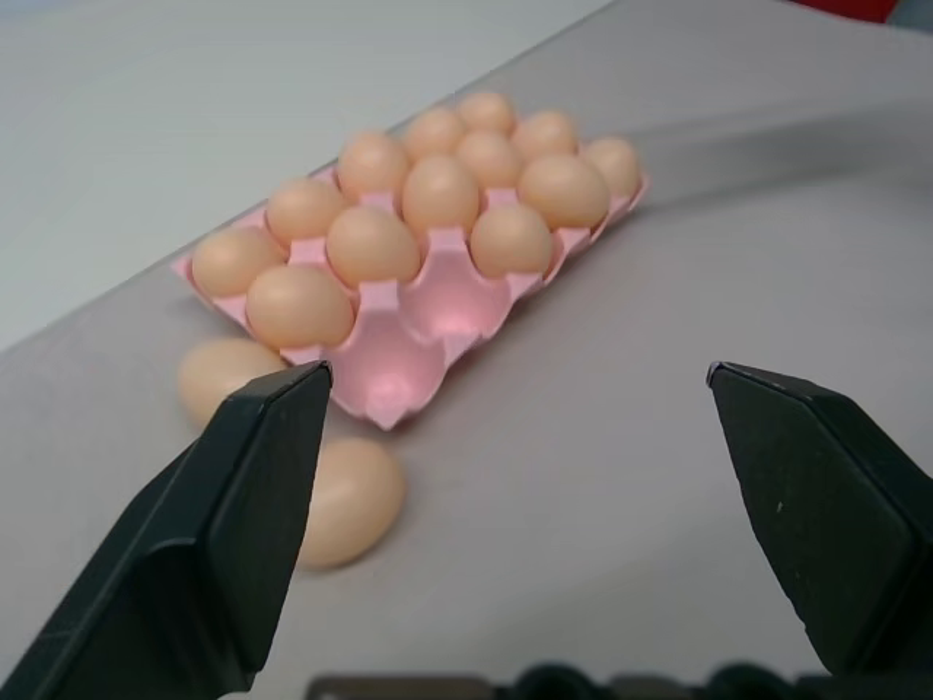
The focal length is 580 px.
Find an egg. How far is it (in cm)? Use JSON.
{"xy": [357, 496], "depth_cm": 19.4}
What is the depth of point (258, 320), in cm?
23.2
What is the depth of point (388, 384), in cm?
24.3
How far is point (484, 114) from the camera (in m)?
0.342
